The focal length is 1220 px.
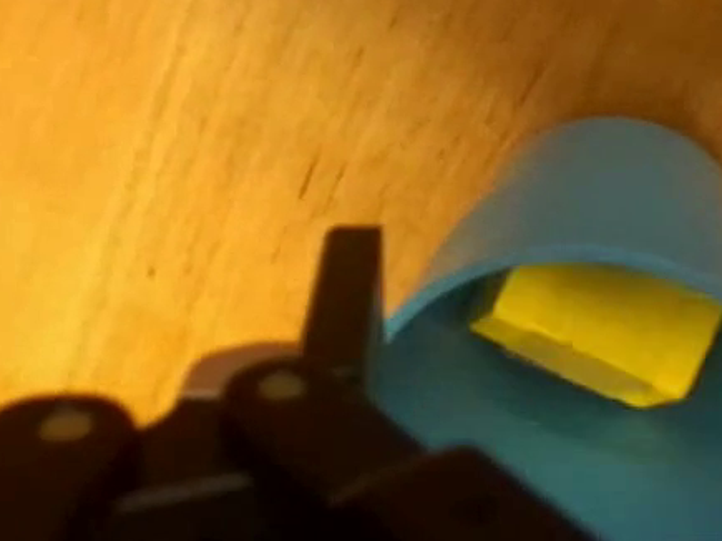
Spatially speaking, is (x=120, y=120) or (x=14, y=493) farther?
(x=120, y=120)

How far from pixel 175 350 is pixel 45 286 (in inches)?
1.38

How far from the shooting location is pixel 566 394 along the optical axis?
246 mm

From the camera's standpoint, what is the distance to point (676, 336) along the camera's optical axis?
21.9cm

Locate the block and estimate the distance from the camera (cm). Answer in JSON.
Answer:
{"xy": [608, 327], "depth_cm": 22.0}

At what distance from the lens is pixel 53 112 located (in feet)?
0.927

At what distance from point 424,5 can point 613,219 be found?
0.085 m

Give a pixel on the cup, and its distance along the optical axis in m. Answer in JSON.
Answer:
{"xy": [624, 193], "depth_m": 0.197}

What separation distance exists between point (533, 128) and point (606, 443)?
68 millimetres

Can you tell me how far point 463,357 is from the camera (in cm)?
23.9

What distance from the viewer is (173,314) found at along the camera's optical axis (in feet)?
0.990

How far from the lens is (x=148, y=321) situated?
305 millimetres

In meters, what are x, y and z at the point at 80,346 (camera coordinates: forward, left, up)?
(0.313, 0.069, -0.018)

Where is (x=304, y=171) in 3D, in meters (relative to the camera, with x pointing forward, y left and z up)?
(0.274, 0.012, 0.022)

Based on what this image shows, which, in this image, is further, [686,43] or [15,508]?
[686,43]

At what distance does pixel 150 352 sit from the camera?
0.309 meters

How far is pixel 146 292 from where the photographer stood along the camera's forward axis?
0.300 m

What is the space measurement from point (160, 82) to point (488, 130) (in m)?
0.074

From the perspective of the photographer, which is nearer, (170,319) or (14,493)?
(14,493)
